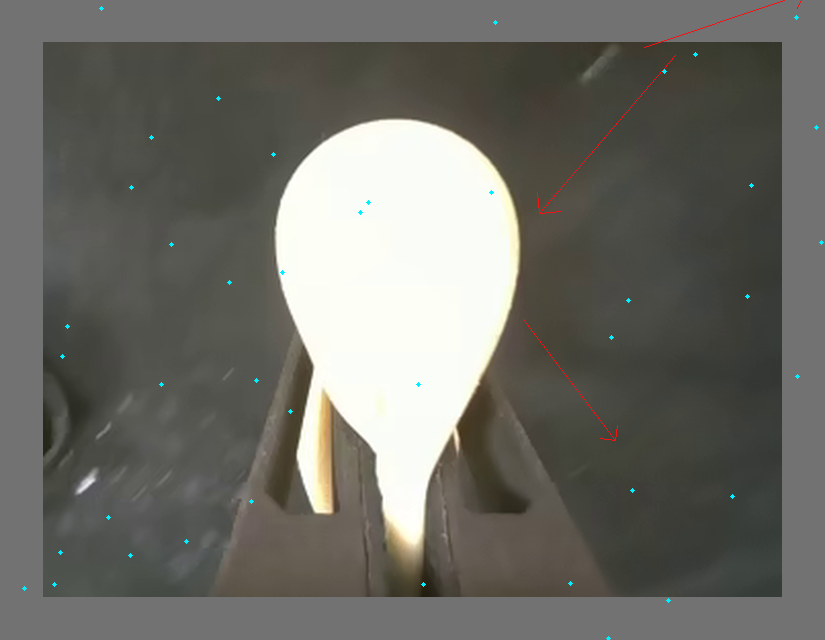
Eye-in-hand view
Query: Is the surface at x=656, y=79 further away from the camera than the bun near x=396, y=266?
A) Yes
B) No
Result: A
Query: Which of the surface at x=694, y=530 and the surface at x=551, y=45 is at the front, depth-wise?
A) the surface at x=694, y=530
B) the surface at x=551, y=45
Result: B
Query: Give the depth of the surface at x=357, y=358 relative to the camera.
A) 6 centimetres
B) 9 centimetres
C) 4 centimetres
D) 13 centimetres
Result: B
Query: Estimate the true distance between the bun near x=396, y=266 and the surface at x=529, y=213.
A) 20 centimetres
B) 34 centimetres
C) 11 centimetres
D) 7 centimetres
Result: C
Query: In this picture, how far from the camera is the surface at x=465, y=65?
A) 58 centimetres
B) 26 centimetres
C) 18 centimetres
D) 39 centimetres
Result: C
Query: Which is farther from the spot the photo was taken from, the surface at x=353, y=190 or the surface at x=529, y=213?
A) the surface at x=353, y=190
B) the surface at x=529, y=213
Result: B
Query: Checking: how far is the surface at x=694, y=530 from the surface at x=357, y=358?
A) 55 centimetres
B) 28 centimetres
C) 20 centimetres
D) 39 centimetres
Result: C
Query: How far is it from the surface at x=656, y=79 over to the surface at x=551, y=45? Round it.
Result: 3 centimetres.
